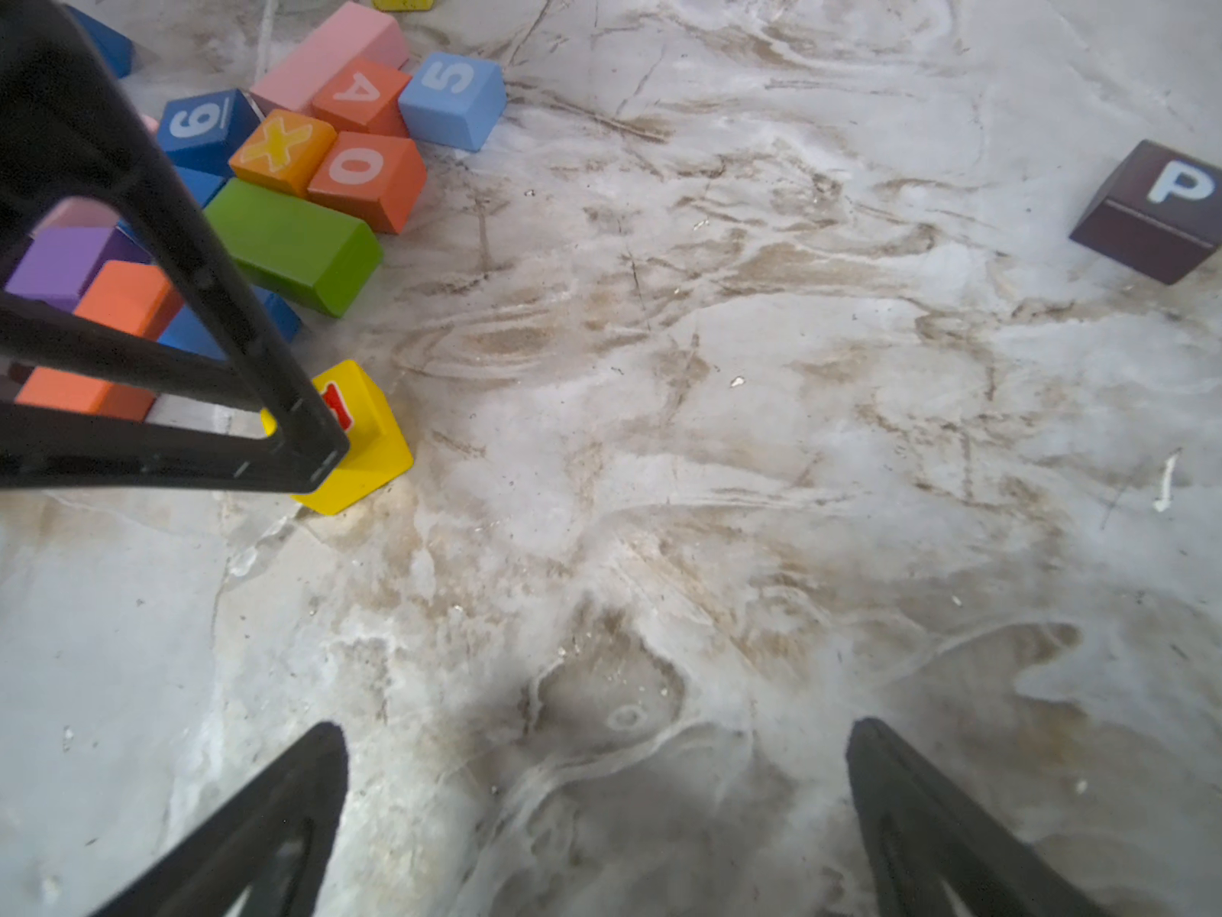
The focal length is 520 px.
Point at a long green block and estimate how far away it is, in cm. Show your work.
Position in the image: (311, 253)
Endpoints: (272, 290), (305, 201)
Apparent span = sqrt((305 - 272)**2 + (290 - 201)**2) = 95 px
Physical span ~ 3.2 cm
Distance = focal length * physical span / apparent span = 520 * 3.2 / 95 = 17.5 cm
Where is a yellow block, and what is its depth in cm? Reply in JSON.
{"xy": [377, 460], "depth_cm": 14.2}
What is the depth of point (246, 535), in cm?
15.0
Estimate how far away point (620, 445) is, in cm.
15.0
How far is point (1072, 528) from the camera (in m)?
0.13
